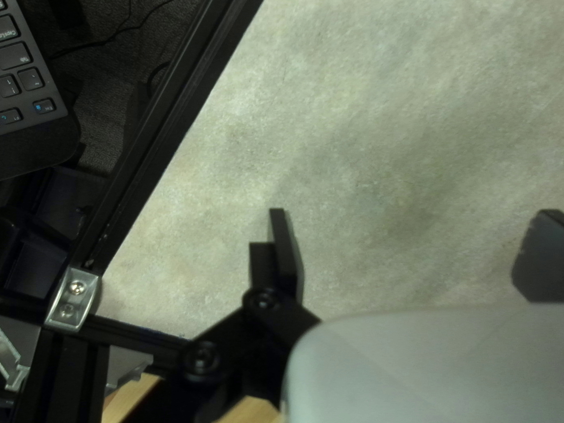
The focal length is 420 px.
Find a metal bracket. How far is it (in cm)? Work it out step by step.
Location: (71, 301)
Opposite edges: (62, 330), (83, 270)
Size in the image = √((83 - 62)² + (330 - 270)²) = 64 px
Physical size ≈ 3.5 cm
Distance from the camera = focal length · physical size / size in the image = 420 · 3.5 / 64 = 23.0 cm
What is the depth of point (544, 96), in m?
0.232
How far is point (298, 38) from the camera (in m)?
0.190
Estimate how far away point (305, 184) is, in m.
0.234
